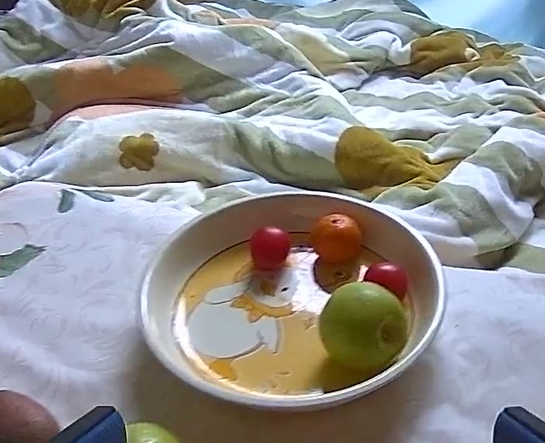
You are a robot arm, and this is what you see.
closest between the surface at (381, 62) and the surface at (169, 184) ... surface at (169, 184)
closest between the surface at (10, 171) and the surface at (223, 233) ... surface at (223, 233)
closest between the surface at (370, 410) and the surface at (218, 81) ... surface at (370, 410)
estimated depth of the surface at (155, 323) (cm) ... 37.9
